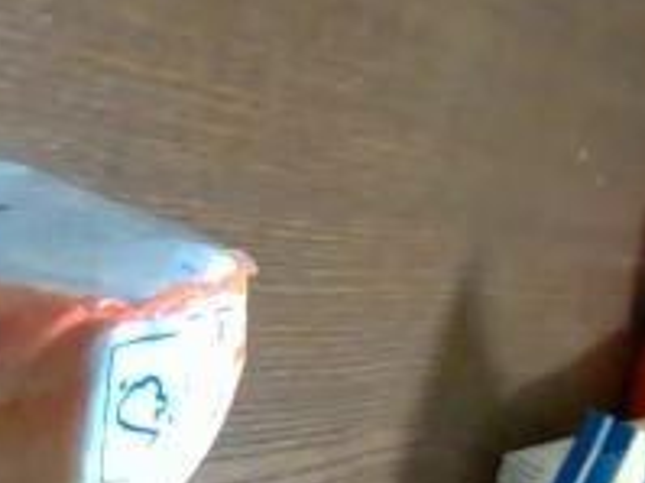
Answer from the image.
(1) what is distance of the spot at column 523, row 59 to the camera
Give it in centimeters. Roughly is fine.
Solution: Roughly 32 centimeters.
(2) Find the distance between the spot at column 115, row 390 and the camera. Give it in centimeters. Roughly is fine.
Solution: The camera is 7 centimeters from the spot at column 115, row 390.
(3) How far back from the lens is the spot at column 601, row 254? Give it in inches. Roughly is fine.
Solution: 17 inches or so.
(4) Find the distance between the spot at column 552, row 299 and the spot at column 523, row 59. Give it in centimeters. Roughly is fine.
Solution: Close to 10 centimeters.
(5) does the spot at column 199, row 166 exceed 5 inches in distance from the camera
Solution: Yep
